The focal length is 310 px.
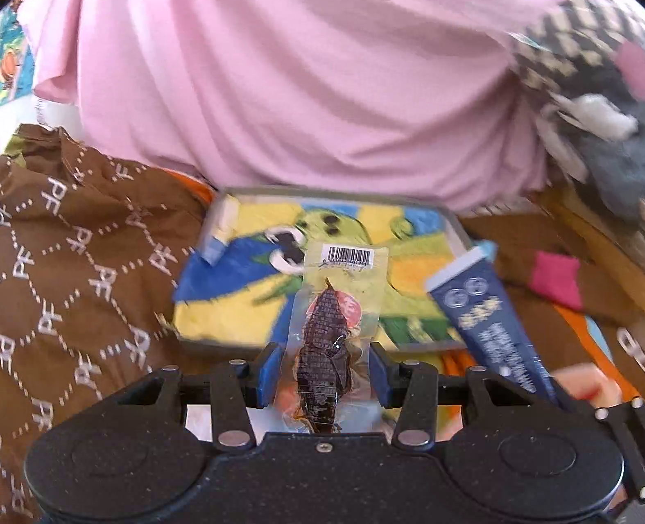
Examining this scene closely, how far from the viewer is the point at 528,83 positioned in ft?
1.047

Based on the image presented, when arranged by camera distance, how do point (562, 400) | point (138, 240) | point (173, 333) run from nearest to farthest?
point (562, 400) < point (173, 333) < point (138, 240)

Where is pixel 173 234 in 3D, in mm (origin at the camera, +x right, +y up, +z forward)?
(-166, 32, 312)

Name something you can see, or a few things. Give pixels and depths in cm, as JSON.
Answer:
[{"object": "patterned bedspread", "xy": [75, 281], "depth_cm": 22.6}, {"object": "tray", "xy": [460, 232], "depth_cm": 41.9}]

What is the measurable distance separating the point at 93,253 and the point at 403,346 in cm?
32.8

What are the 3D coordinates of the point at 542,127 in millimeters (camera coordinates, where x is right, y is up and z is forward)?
(373, 235, 386)

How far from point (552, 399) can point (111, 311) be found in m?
0.348

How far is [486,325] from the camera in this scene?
0.156m

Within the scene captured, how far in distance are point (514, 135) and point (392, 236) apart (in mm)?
360

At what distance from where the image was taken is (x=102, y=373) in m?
0.201

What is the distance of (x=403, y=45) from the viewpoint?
0.394 meters

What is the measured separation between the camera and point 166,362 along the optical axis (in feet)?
0.824

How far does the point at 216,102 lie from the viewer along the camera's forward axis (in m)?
0.385

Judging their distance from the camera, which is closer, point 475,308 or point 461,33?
point 475,308

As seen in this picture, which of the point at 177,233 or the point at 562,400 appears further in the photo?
the point at 177,233

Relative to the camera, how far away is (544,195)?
510 mm

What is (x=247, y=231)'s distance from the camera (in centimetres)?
40.7

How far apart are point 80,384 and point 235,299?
0.192m
